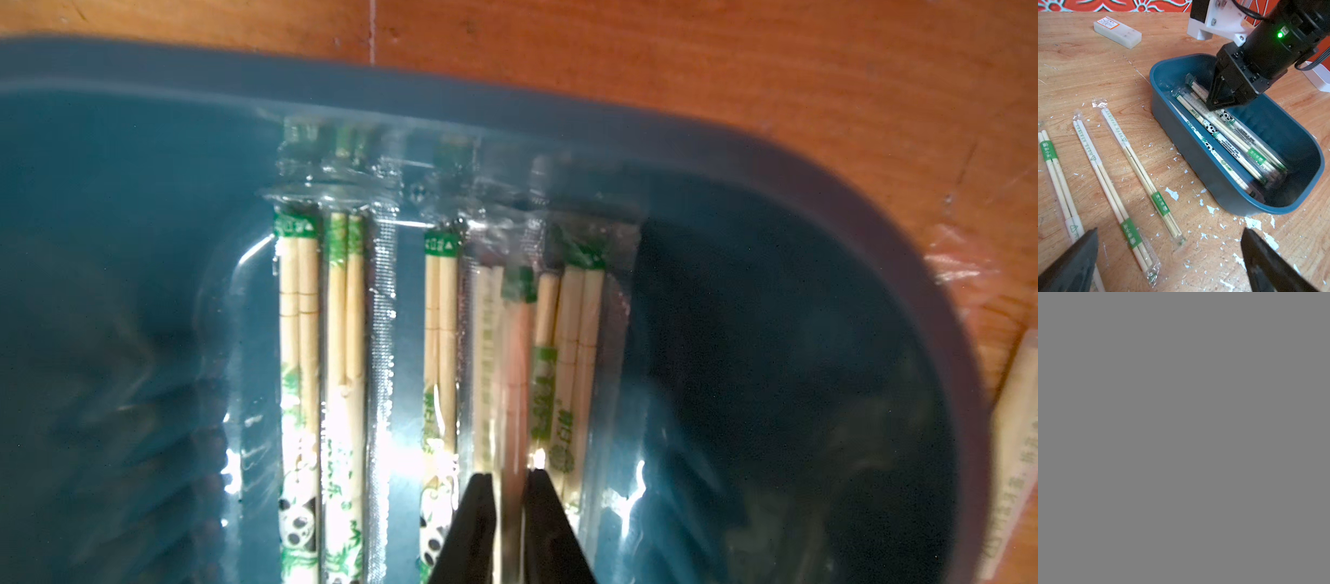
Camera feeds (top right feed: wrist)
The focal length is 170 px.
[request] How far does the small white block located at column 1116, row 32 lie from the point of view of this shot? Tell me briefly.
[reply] Somewhere near 36.3 centimeters.
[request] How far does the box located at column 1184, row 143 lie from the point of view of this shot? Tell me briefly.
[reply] Somewhere near 22.3 centimeters.
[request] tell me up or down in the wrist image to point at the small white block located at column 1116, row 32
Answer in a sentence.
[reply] The gripper should go up.
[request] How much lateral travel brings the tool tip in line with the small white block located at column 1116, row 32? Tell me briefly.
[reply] Should be 11.2 centimeters to the left.
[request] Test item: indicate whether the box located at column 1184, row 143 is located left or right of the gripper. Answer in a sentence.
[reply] That's right.
